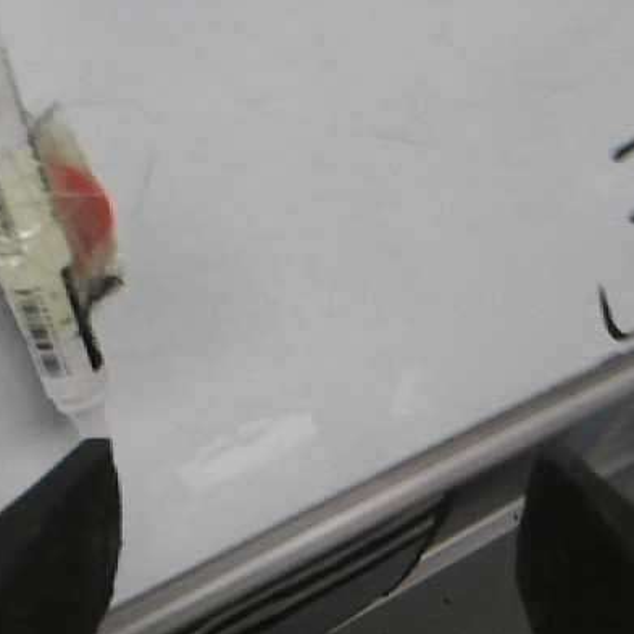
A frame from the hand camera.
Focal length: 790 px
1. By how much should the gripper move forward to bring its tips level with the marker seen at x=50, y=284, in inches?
2.6 inches
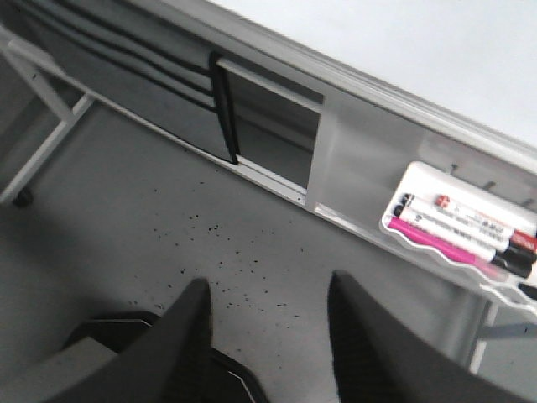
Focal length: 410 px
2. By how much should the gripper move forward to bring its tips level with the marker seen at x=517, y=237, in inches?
10.9 inches
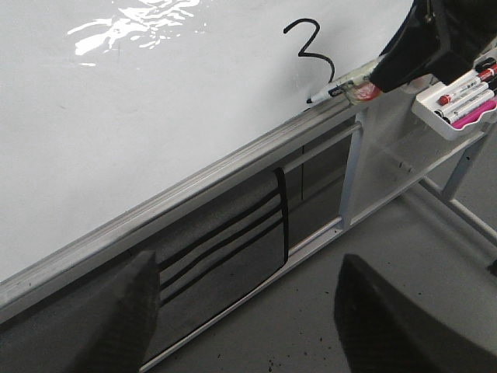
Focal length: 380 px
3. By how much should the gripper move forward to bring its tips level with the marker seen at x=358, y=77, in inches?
10.0 inches
